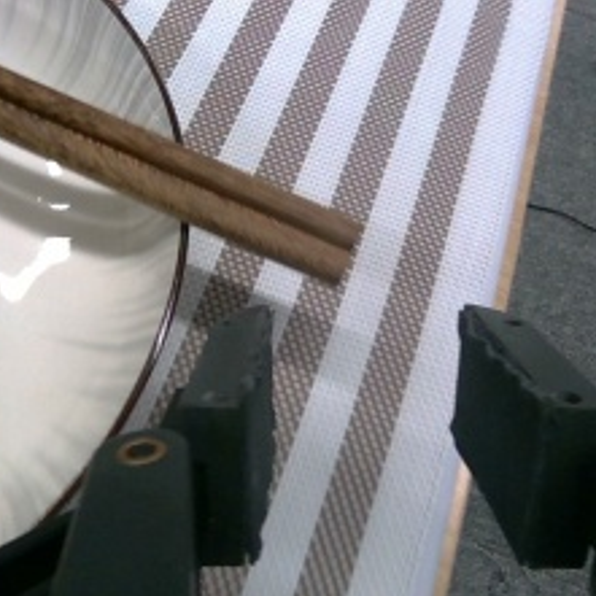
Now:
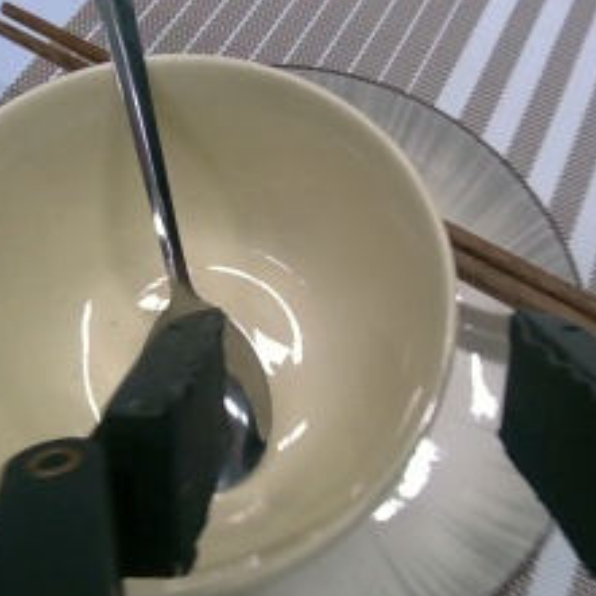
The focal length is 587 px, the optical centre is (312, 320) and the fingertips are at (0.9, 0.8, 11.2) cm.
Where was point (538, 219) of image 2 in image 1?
[131, 55]
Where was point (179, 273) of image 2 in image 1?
out of view
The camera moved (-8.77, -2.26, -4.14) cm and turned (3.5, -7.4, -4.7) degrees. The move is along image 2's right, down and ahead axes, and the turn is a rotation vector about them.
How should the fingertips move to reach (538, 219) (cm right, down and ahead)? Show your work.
In image 1: (131, 55)
Lens distortion: small
Without the rotation = (131, 55) rotated by (-3.5, 7.4, 4.7) degrees = (234, 94)
Shift in x = 234 − 538 = -304 px
Pixels from centre = 234 − 312 = -78 px
Depth = (focal length × move right − pixels from centre × move ahead) / shift = (587 × (-8.77) − (-78) × (-4.14)) / (-304) = (-5147.99 − 322.92) / (-304) = -5470.91 / (-304) = 18.0 cm
Right of the camera = (x − centre x) × depth / focal length = (538 − 312) × 18.0 / 587 = 6.9 cm
Down from the camera = (y − centre y) × depth / focal length = (219 − 320) × 18.0 / 587 = -3.1 cm
Offset = (right, down, depth) − fingertips = (6.9, -3.1, 18.0) − (0.9, 0.8, 11.2) = (6.0, -3.9, 6.8) cm
Would closing now pinch that exact spot? no
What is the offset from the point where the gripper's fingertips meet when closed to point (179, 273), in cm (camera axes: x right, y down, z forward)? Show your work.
In image 1: out of view, so can't triangulate
Depth by eye ≈ 15.1 cm
Right of the camera = (x − centre x) × depth / focal length = (179 − 312) × 15.1 / 587 = -3.4 cm
Down from the camera = (y − centre y) × depth / focal length = (273 − 320) × 15.1 / 587 = -1.2 cm
Offset = (right, down, depth) − fingertips = (-3.4, -1.2, 15.1) − (0.9, 0.8, 11.2) = (-4.3, -2.0, 3.9) cm
Would closing now pinch that exact spot? no
